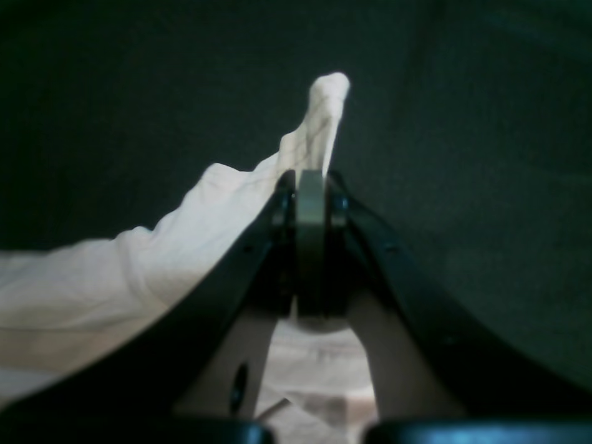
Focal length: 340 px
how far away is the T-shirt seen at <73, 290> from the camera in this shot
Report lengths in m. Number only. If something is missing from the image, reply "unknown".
0.229
